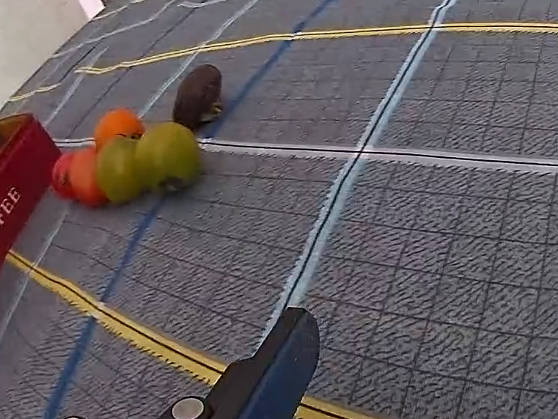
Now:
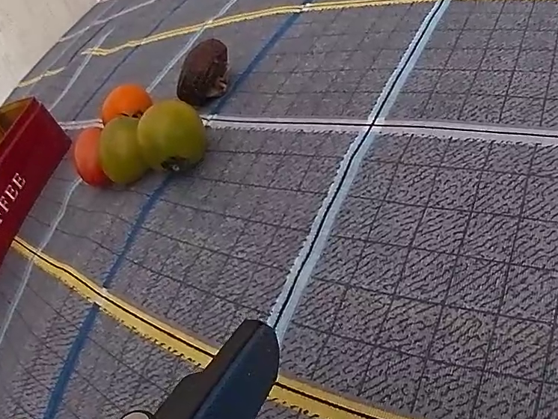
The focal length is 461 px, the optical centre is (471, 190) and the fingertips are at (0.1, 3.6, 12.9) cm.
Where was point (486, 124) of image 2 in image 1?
[468, 152]
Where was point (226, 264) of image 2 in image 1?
[222, 281]
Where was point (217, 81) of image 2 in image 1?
[211, 106]
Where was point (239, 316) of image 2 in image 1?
[235, 330]
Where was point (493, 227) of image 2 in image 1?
[474, 249]
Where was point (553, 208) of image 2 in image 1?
[531, 229]
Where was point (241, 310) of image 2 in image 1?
[237, 324]
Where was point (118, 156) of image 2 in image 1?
[115, 175]
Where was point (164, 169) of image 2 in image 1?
[160, 190]
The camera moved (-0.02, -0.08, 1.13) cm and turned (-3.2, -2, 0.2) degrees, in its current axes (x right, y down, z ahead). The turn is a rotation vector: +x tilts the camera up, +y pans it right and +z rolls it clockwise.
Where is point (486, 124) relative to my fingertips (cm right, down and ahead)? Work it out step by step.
Same point in image 1: (468, 152)
Lens distortion: small
Without the rotation = (468, 152) rotated by (3.2, 2, -0.2) degrees = (484, 126)
Disparity in x = 484 - 486 = -2 px, too small to triangulate
Depth ≈ 17.7 cm
Right of the camera = (x - centre x) × depth / focal length = (486 - 471) × 17.7 / 461 = 0.6 cm
Down from the camera = (y - centre y) × depth / focal length = (124 - 190) × 17.7 / 461 = -2.5 cm
From the fingertips = (right, down, depth) - fingertips = (0.6, -2.5, 17.7) - (0.1, 3.6, 12.9) = (0.5, -6.1, 4.8) cm
Is that point where the fingertips would close? no
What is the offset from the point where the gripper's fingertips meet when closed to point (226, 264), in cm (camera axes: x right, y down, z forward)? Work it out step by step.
Same point in image 1: (222, 281)
Lens distortion: too large to triangulate
Depth ≈ 15.5 cm
Right of the camera ≈ -9.3 cm
Down from the camera ≈ 2.8 cm
From the fingertips = (right, down, depth) - fingertips = (-9.3, 2.8, 15.5) - (0.1, 3.6, 12.9) = (-9.4, -0.8, 2.6) cm
Is that point where the fingertips would close? no
